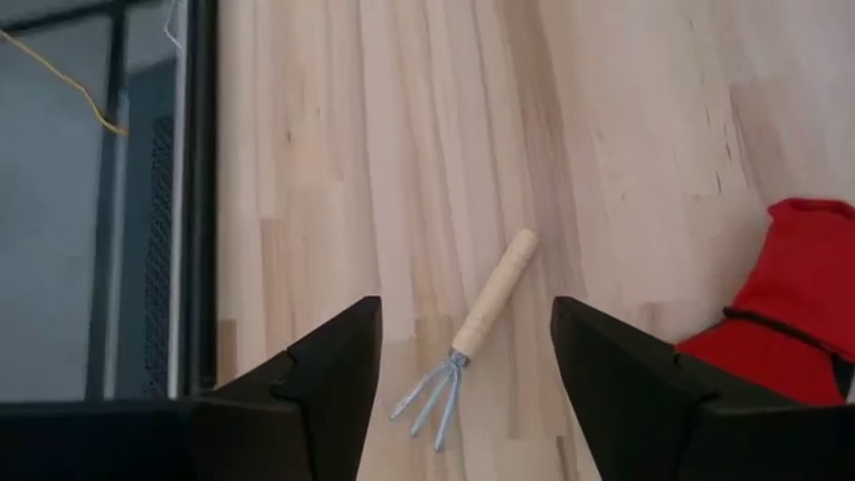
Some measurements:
The fingertips would come level with the wooden-handled hand rake at pixel (x=465, y=350) after a forward move of 134 mm.
